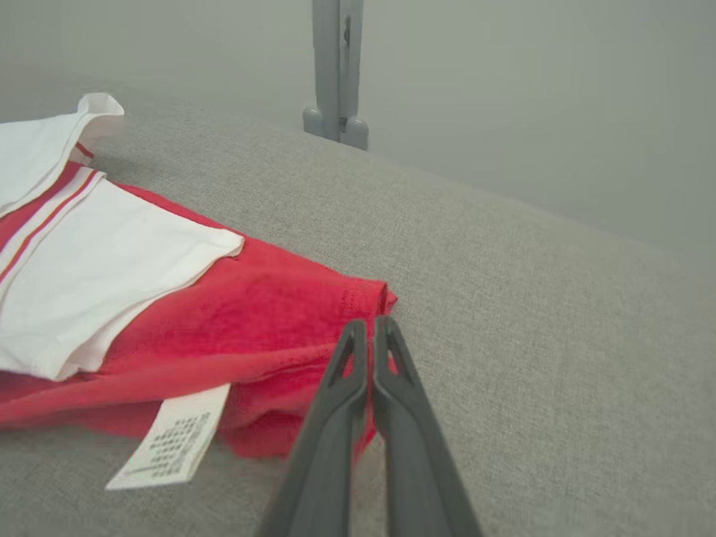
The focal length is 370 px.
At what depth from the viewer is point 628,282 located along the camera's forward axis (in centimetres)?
24.6

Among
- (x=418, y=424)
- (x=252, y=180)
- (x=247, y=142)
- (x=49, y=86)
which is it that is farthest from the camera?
(x=49, y=86)

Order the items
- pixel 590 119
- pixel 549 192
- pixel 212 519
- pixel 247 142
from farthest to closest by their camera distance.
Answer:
1. pixel 549 192
2. pixel 590 119
3. pixel 247 142
4. pixel 212 519

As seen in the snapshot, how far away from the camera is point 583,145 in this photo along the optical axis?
1.588ft

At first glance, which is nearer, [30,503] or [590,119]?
[30,503]

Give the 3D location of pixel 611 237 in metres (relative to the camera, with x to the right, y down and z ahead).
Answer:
(0.195, -0.024, 0.281)

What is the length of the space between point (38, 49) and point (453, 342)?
114.0cm

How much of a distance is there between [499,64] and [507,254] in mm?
336

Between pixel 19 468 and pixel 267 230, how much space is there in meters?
0.171

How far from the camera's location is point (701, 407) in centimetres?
18.7

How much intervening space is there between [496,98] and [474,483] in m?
0.489

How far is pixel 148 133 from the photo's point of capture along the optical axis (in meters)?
0.328

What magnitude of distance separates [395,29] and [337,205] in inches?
14.21

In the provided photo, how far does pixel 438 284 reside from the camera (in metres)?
0.228

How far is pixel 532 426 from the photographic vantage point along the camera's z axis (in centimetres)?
17.4

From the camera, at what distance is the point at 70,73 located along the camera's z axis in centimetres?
42.9

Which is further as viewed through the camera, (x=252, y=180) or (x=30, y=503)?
(x=252, y=180)

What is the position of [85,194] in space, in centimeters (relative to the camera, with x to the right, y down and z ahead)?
(-17.1, -4.6, 23.5)

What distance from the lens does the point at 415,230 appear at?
10.39 inches

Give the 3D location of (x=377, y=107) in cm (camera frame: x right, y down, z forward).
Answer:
(3.0, -24.8, 59.1)

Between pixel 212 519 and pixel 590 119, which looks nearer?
pixel 212 519

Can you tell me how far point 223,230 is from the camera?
0.228 metres

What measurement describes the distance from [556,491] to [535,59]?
47.5 centimetres
